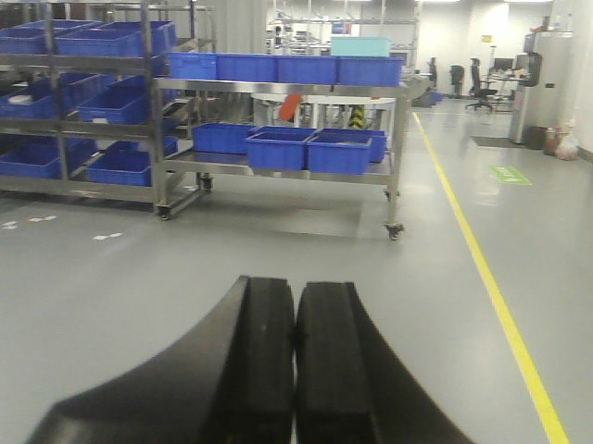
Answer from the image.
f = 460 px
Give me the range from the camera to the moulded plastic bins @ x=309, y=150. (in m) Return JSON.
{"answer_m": 2.514}
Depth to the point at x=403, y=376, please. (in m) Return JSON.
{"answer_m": 0.082}
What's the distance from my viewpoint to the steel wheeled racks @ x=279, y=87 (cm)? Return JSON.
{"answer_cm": 247.5}
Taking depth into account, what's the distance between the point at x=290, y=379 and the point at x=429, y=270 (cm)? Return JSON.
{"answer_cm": 227.3}
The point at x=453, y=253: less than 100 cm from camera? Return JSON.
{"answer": false}
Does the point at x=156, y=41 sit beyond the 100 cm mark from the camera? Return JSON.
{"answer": true}
